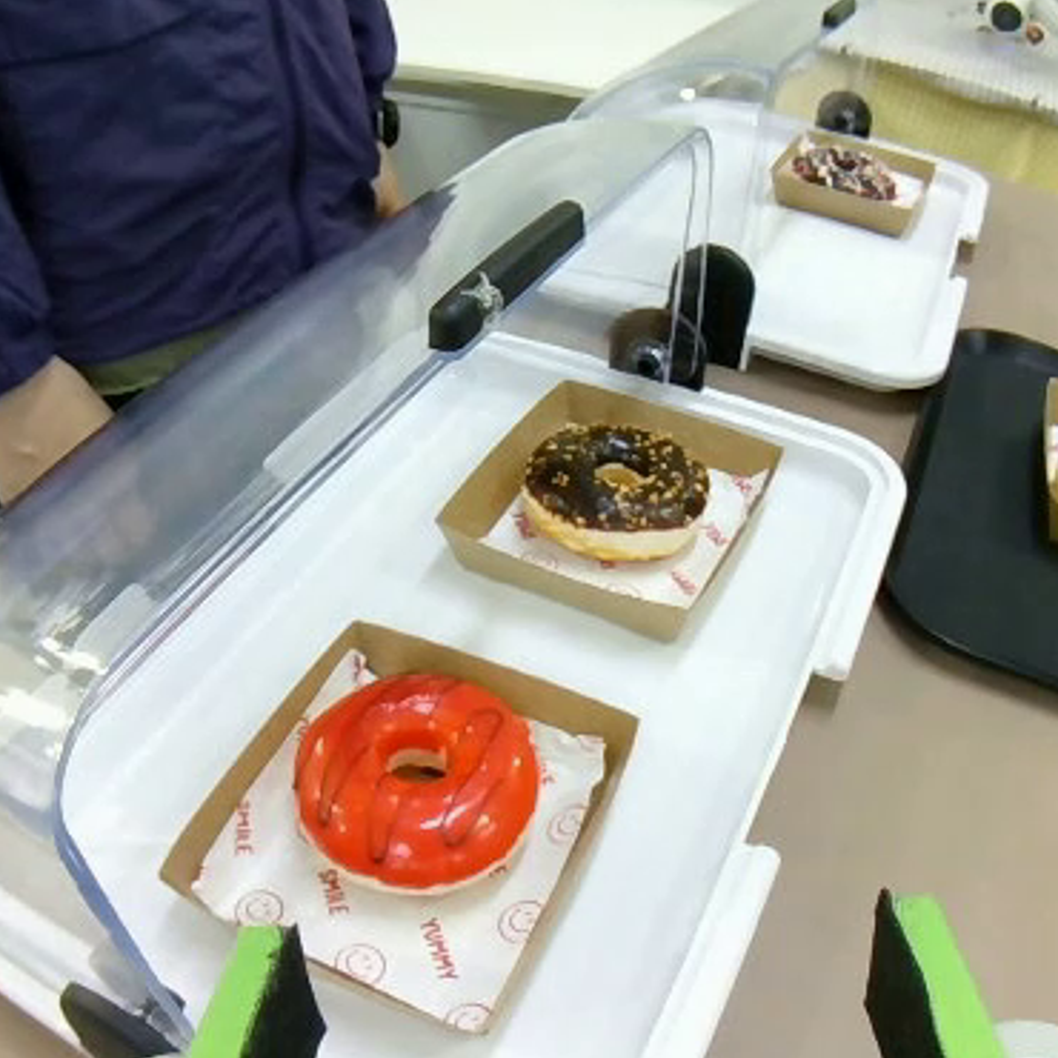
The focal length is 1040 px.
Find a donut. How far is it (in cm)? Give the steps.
Location: (418, 764)
Edge pixels: (295, 784), (539, 784)
Size in the image = 539 - 295 = 244 px
Actual size ≈ 9.1 cm
Distance = focal length × actual size / size in the image = 1040 × 9.1 / 244 = 38.8 cm
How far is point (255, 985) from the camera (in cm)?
11.7
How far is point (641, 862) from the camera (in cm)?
39.2
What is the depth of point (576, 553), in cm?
50.1
